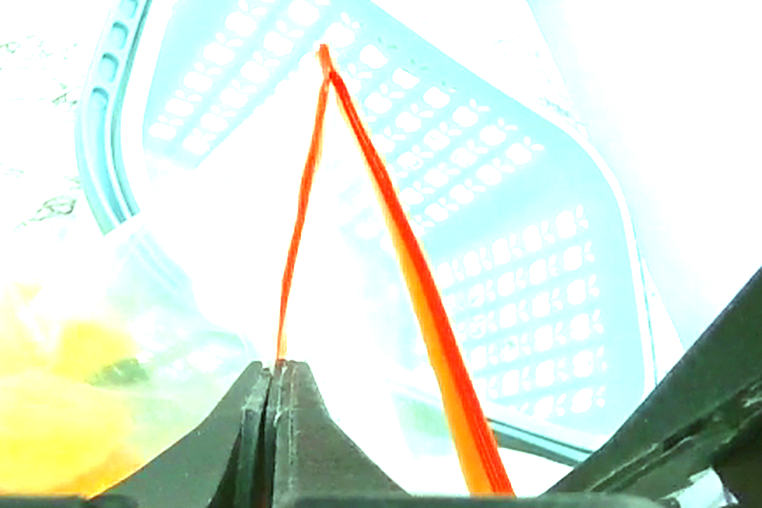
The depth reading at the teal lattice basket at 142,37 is 8.8 in.
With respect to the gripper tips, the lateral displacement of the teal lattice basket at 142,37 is 1.8 in left.
